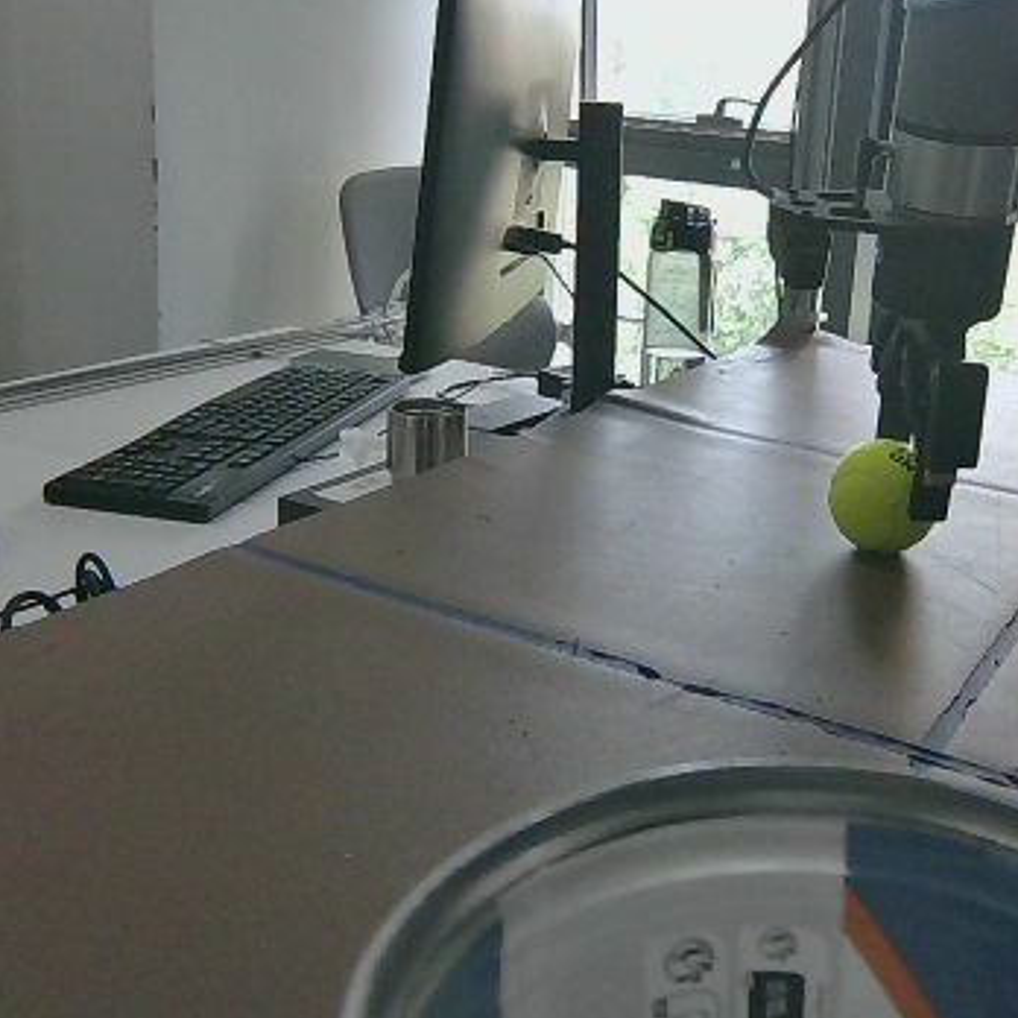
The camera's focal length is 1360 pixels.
- What's the minimum gripper opening that fits around the tennis ball seen at (867,498)?
- 5.0 cm wide.
- Could you estimate how far the tennis ball seen at (867,498) is from the camera?
- Approximately 80.0 cm.
